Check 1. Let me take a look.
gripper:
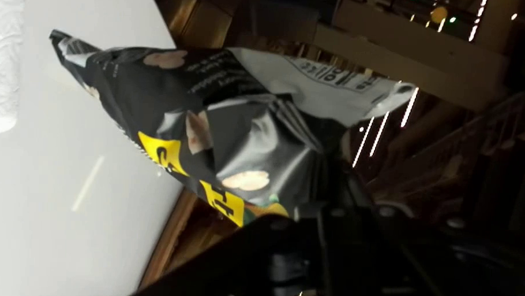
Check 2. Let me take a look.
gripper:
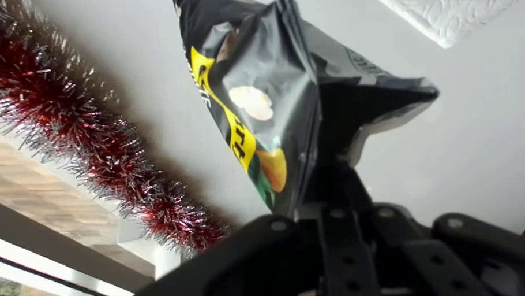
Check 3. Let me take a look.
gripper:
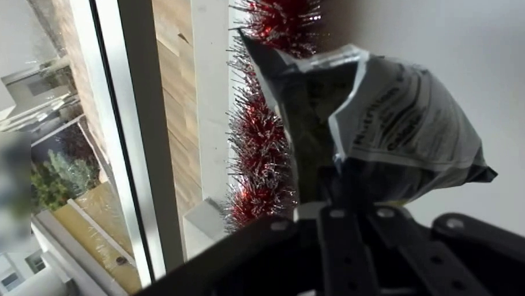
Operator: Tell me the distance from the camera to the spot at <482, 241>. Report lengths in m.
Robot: 0.11
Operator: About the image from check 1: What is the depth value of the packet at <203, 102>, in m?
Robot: 0.17
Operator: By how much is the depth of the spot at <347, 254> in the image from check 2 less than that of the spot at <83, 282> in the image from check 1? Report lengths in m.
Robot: 0.59
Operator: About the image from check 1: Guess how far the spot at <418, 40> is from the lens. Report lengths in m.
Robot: 3.57
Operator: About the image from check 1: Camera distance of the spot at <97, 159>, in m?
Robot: 0.55
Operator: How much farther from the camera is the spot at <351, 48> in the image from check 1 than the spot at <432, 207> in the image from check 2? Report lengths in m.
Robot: 2.99
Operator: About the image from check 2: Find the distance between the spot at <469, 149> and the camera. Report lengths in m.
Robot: 0.56
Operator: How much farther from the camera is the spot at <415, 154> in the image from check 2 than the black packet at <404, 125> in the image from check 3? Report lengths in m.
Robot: 0.40
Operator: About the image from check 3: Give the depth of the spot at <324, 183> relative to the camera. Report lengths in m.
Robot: 0.15
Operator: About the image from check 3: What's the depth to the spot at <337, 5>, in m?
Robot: 0.35
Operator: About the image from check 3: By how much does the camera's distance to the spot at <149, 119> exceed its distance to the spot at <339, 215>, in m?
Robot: 0.45
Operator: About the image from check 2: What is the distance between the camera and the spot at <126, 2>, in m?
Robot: 0.32
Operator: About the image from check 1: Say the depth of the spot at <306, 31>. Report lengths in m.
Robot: 2.31
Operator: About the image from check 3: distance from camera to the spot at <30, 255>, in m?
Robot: 3.98
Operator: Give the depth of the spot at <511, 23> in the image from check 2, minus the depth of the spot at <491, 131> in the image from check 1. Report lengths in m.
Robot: -3.08
